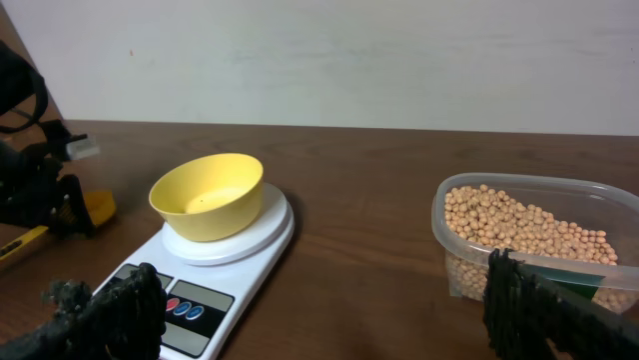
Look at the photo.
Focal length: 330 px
With the picture turned half a revolution, where would the gripper lie relative to the blue button located at (183,308), right or left? Left.
Panning which way, left or right, would bring the scale located at (212,273) through the centre of the view before it exits? Left.
Which side of the photo is the scale located at (212,273) not on, right or left? Right.
